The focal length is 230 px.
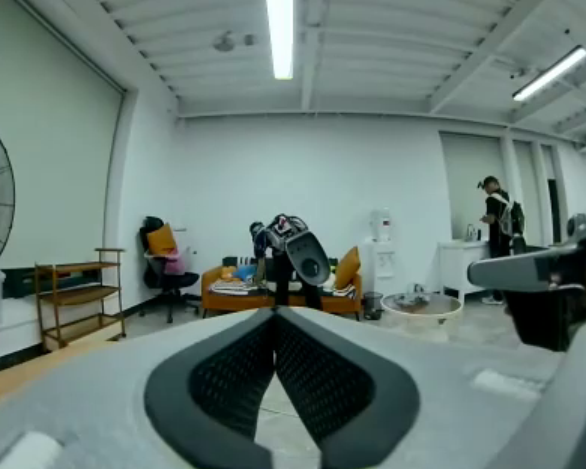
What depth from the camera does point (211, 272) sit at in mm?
2421

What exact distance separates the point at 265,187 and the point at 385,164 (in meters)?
1.707

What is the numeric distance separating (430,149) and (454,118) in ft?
2.121

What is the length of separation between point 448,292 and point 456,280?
36.7 cm

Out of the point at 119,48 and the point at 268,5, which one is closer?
the point at 268,5

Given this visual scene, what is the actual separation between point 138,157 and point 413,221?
140.90 inches

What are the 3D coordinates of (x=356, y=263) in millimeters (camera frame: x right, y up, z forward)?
(636, -300, 2265)

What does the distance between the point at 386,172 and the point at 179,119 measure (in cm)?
311.9

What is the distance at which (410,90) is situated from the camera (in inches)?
101.43

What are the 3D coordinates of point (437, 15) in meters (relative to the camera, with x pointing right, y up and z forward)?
(1.383, 1.887, 1.298)

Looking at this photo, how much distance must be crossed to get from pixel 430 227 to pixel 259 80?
305.4 centimetres

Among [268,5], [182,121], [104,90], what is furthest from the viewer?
[182,121]

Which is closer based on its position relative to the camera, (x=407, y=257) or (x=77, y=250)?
(x=77, y=250)

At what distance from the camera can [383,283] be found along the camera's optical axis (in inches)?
105.64

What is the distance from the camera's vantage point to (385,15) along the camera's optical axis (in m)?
1.396

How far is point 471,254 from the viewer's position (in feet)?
8.260

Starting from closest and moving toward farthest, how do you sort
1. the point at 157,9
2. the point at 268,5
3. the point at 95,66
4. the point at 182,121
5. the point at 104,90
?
the point at 268,5, the point at 157,9, the point at 95,66, the point at 104,90, the point at 182,121

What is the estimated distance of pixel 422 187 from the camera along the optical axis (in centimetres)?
299.9

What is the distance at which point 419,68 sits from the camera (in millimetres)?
2085

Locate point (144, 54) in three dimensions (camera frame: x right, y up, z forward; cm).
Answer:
(-161.1, 192.3, 169.2)

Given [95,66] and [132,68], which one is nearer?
[95,66]

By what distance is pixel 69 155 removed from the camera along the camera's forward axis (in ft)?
4.408

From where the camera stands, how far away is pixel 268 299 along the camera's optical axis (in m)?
2.275
